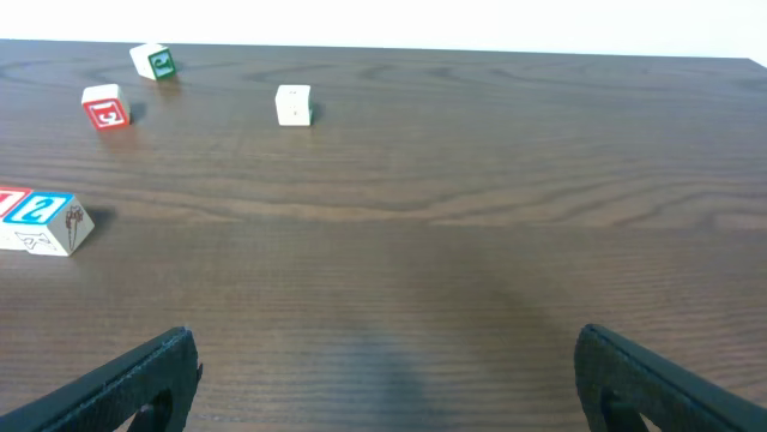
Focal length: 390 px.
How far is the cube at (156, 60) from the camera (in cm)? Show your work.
True size ≈ 4.1 cm
Edges: (136, 66), (171, 56)
Apparent size = √((171 − 136)² + (66 − 56)²) = 36 px
Depth = focal length × true size ÷ apparent size = 390 × 4.1 ÷ 36 = 44.4 cm
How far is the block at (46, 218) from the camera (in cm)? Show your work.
True size ≈ 4.4 cm
Edges: (28, 197), (75, 250)
Apparent size = √((75 − 28)² + (250 − 197)²) = 71 px
Depth = focal length × true size ÷ apparent size = 390 × 4.4 ÷ 71 = 24.2 cm
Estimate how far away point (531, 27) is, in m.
0.541
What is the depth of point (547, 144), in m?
0.378
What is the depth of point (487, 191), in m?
0.323
